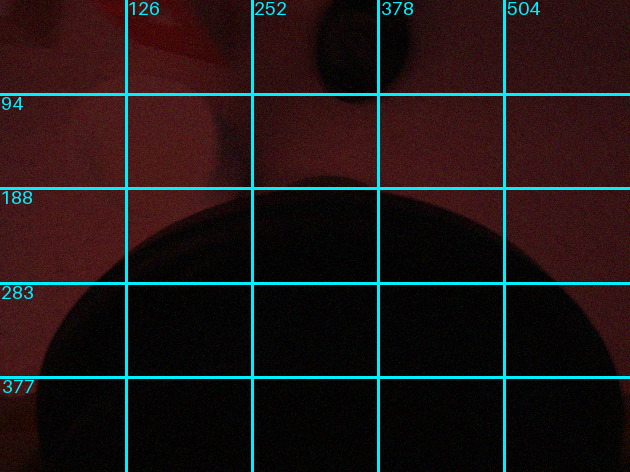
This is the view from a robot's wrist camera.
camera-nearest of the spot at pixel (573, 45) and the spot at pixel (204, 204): The spot at pixel (204, 204)
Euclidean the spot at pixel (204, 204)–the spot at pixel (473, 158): 274 mm
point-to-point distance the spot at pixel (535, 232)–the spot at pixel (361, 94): 221 mm
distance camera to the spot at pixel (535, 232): 385 mm
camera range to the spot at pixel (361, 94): 350 mm
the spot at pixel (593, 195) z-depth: 380 mm
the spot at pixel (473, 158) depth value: 387 mm
